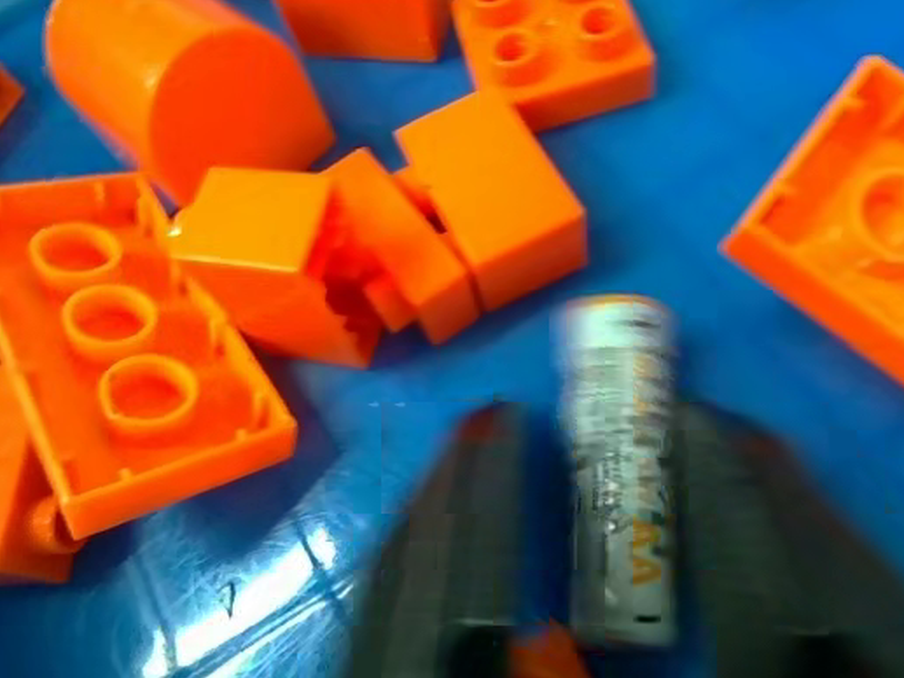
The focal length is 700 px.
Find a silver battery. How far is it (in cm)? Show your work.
Location: (618, 462)
Opposite edges: (616, 294), (618, 643)
Size in pixels = √((618 − 616)² + (643 − 294)²) = 349 px
Physical size ≈ 4.8 cm
Distance from the camera = focal length × physical size / size in pixels = 700 × 4.8 / 349 = 9.6 cm
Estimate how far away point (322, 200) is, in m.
0.091
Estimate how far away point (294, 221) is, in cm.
9.0
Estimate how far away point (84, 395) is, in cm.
9.4
